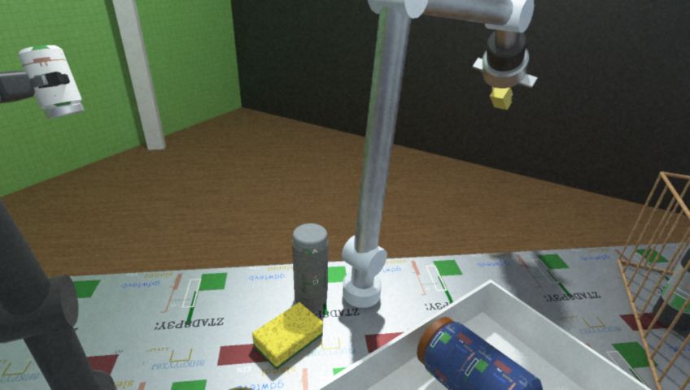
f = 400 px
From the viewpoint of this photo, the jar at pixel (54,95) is 64.8 centimetres away.
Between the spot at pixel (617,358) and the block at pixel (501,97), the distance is 54.3 centimetres.
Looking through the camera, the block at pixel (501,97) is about 88.0 centimetres away.
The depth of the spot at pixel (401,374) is 60.8 centimetres.
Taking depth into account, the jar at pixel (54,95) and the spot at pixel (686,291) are 110.0 centimetres apart.
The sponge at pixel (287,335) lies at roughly 63.0 centimetres from the camera.
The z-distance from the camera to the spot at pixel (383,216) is 254.1 centimetres.
